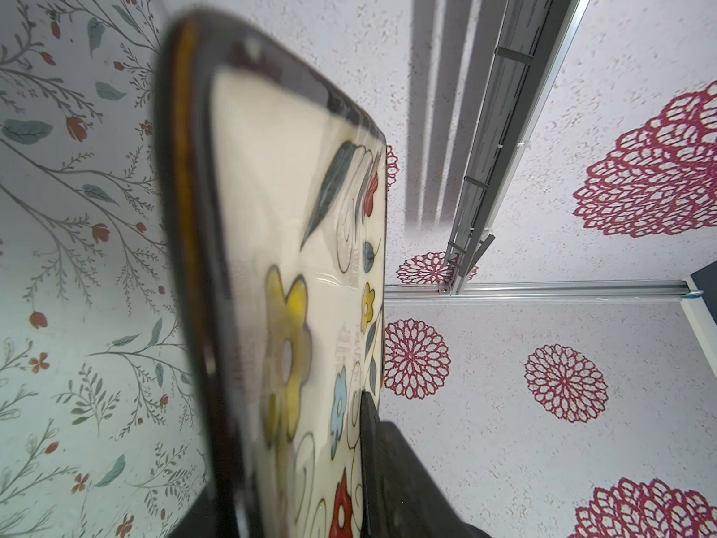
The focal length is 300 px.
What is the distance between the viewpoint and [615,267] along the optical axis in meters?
0.82

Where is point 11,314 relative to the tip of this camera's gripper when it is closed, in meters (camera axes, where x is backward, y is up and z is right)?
(-0.067, 0.024, -0.202)

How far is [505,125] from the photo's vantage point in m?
0.33

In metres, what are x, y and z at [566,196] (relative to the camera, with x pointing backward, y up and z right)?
(-0.604, 0.125, 0.374)

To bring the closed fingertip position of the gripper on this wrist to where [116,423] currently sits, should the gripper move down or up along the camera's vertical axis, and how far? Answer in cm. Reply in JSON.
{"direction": "down", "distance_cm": 7.2}

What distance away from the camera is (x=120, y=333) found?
0.24 meters

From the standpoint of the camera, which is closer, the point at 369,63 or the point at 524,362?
the point at 369,63

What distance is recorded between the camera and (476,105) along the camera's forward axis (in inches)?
17.85

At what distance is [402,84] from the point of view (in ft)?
1.39

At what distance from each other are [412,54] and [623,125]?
32.5cm

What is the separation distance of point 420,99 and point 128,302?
1.422ft

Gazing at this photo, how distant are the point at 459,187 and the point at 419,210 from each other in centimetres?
8.9

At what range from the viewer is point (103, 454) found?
0.22m

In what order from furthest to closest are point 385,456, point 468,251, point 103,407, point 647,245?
point 647,245
point 468,251
point 103,407
point 385,456

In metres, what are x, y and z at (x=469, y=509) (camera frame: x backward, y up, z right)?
(-0.718, -0.506, 0.243)

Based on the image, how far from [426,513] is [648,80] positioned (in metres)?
0.56

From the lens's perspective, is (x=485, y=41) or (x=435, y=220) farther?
(x=435, y=220)

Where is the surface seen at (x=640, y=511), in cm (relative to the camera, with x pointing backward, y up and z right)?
(-70.2, -46.0, 56.7)

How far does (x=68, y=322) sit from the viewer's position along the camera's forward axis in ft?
0.64

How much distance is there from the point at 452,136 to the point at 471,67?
0.327 feet

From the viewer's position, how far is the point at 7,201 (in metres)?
0.16

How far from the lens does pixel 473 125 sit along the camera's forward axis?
479 mm

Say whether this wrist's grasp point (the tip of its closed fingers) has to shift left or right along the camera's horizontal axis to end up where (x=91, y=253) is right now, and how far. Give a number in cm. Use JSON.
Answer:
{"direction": "left", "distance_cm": 19.7}

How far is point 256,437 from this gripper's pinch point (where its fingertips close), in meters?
0.04

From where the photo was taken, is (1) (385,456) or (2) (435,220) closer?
(1) (385,456)

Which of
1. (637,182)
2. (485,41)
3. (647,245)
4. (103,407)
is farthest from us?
(647,245)

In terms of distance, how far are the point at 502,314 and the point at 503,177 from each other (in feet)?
2.03
